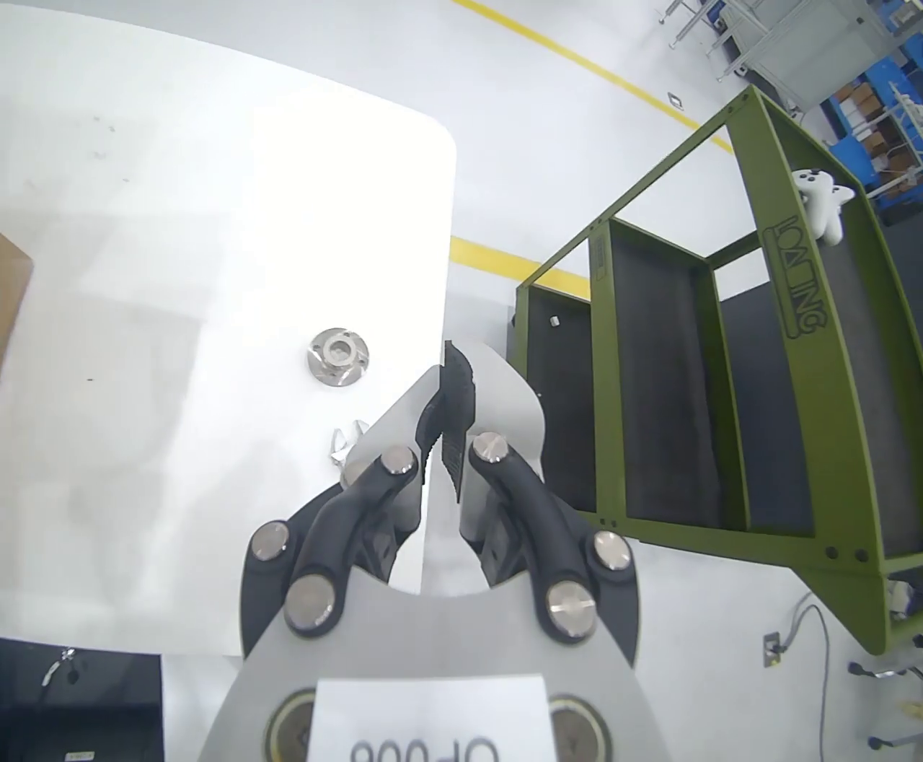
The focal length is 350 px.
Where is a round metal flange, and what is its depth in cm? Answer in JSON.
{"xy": [337, 354], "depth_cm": 31.9}
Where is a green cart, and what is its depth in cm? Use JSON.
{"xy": [722, 376], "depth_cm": 80.4}
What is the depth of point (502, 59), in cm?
155.7
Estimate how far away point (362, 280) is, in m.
0.359
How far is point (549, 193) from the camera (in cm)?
141.8
